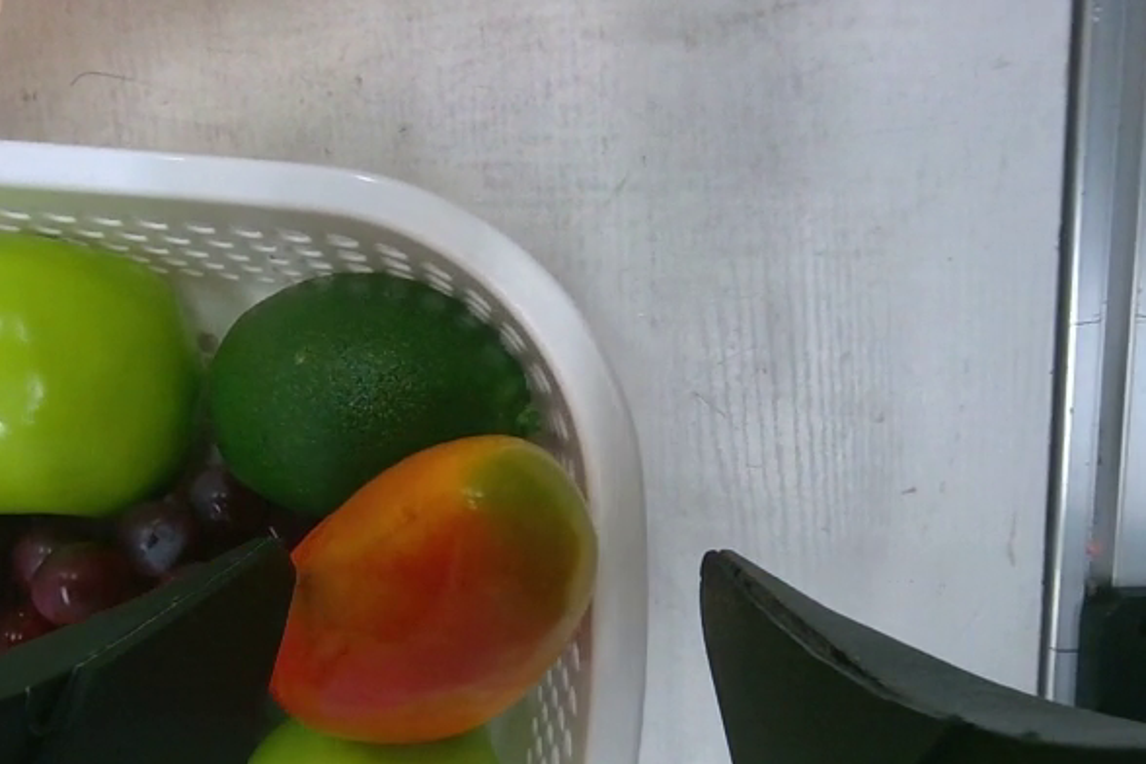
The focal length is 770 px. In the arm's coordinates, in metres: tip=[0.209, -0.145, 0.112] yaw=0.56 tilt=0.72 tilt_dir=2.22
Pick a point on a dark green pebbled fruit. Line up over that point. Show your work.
Dark green pebbled fruit: pixel (355, 381)
Spot straight below the gripper: (492, 564)
Offset right in the image ≈ -0.036 m
Offset up in the image ≈ 0.035 m
Image right, in the arm's axes = (cos(yaw), sin(yaw)) = (cos(0.56), sin(0.56)) = (0.847, 0.531)
Image up, in the arm's axes = (-sin(yaw), cos(yaw)) = (-0.531, 0.847)
Move = offset right · image right + offset up · image up = -0.036 · (0.847, 0.531) + 0.035 · (-0.531, 0.847) = (-0.049, 0.011) m
Goal = tip + move = (0.209, -0.145) + (-0.049, 0.011) = (0.160, -0.134) m
Length of the move = √((-0.049)² + 0.011²) = 0.050 m
Already lined up (within 0.02 m)? 0.050 ≥ 0.02, so no
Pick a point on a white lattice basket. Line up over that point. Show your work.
White lattice basket: pixel (605, 507)
Spot straight below the gripper: (492, 564)
Offset right in the image ≈ 0.021 m
Offset up in the image ≈ 0.009 m
Image right, in the arm's axes = (cos(yaw), sin(yaw)) = (cos(0.56), sin(0.56)) = (0.847, 0.531)
Image up, in the arm's axes = (-sin(yaw), cos(yaw)) = (-0.531, 0.847)
Move = offset right · image right + offset up · image up = 0.021 · (0.847, 0.531) + 0.009 · (-0.531, 0.847) = (0.013, 0.019) m
Goal = tip + move = (0.209, -0.145) + (0.013, 0.019) = (0.222, -0.126) m
Length of the move = √(0.013² + 0.019²) = 0.023 m
Already lined up (within 0.02 m)? 0.023 ≥ 0.02, so no
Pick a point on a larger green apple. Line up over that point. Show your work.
Larger green apple: pixel (36, 371)
Spot straight below the gripper: (492, 564)
Offset right in the image ≈ -0.111 m
Offset up in the image ≈ 0.036 m
Image right, in the arm's axes = (cos(yaw), sin(yaw)) = (cos(0.56), sin(0.56)) = (0.847, 0.531)
Image up, in the arm's axes = (-sin(yaw), cos(yaw)) = (-0.531, 0.847)
Move = offset right · image right + offset up · image up = -0.111 · (0.847, 0.531) + 0.036 · (-0.531, 0.847) = (-0.113, -0.028) m
Goal = tip + move = (0.209, -0.145) + (-0.113, -0.028) = (0.096, -0.173) m
Length of the move = √((-0.113)² + (-0.028)²) = 0.116 m
Already lined up (within 0.02 m)? 0.116 ≥ 0.02, so no
